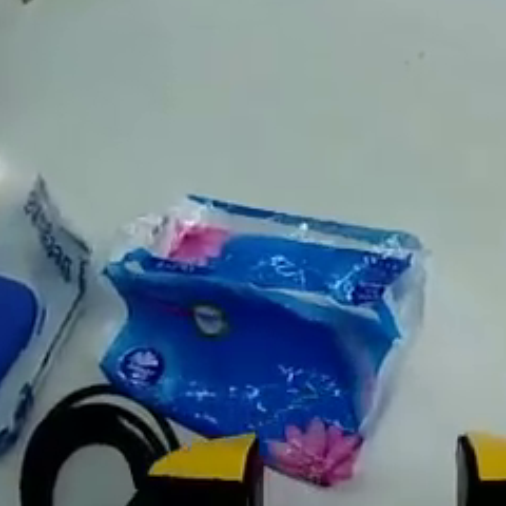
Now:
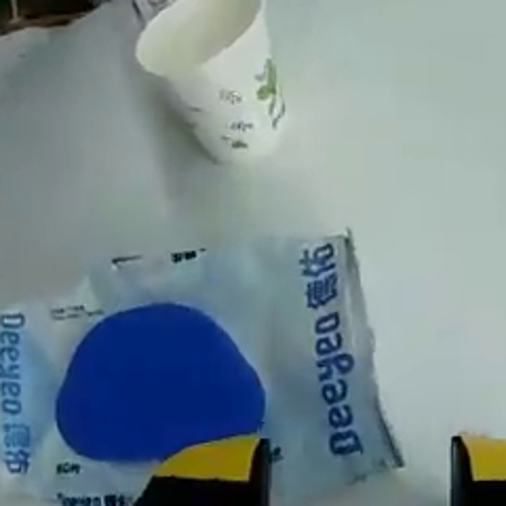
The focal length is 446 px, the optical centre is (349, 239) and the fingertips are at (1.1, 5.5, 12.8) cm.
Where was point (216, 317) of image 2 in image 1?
out of view
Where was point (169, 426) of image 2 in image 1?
out of view
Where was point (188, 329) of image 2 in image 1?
out of view
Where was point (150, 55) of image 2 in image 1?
out of view
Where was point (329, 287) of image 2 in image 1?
[40, 209]
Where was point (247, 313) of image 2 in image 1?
[13, 257]
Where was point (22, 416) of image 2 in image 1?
out of view
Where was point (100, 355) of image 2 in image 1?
out of view
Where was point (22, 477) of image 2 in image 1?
out of view
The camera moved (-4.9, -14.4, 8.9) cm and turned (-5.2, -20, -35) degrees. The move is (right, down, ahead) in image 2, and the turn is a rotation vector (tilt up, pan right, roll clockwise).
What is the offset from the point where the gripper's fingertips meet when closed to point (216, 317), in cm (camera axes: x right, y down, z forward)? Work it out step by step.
In image 1: out of view, so can't triangulate
Estimated depth ~ 19.2 cm
Right of the camera ~ -6.0 cm
Down from the camera ~ 3.5 cm
From the fingertips = (right, down, depth) - fingertips = (-6.0, 3.5, 19.2) - (1.1, 5.5, 12.8) = (-7.1, -2.0, 6.4) cm
If I closed now, would that point be between the fingertips? no
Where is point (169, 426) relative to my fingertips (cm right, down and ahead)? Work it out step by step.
In image 1: out of view, so can't triangulate
Estimated depth ~ 16.8 cm
Right of the camera ~ -7.7 cm
Down from the camera ~ 8.0 cm
From the fingertips = (right, down, depth) - fingertips = (-7.7, 8.0, 16.8) - (1.1, 5.5, 12.8) = (-8.8, 2.5, 4.0) cm
If I closed now, would that point be between the fingertips? no
